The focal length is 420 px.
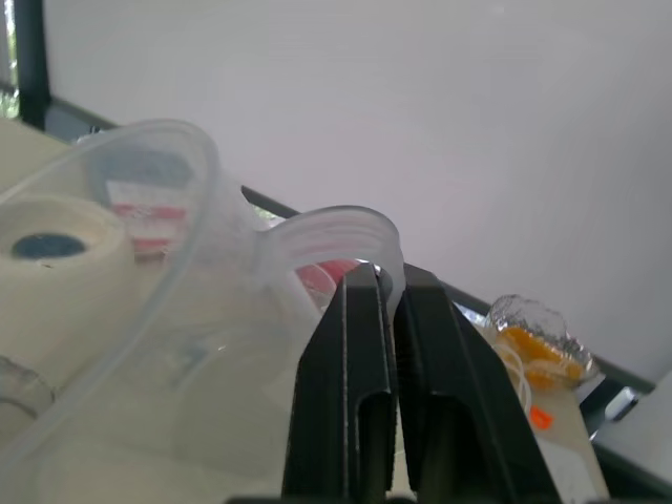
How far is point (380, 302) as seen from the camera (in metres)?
0.074

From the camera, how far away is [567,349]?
60.5 centimetres

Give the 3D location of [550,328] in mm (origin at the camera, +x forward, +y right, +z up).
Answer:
(635, 332, -114)

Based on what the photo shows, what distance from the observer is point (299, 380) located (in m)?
0.062

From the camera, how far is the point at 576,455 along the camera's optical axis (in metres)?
0.480

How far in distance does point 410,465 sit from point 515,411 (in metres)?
0.019

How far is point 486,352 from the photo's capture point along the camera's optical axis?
65 mm

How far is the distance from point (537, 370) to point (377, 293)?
0.560 m

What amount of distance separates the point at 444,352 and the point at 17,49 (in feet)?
3.776

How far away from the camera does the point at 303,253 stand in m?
0.097

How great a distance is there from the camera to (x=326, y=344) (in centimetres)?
6.6

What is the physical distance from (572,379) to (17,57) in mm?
1204

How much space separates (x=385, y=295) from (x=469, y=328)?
1.6cm

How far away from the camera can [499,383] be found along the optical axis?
0.061 m

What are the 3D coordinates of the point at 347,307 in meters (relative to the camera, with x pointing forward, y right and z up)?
(0.073, 0.002, -0.009)

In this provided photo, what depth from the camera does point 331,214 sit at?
10.5cm

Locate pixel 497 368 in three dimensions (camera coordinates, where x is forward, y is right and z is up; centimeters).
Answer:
(6.3, 2.5, -1.7)
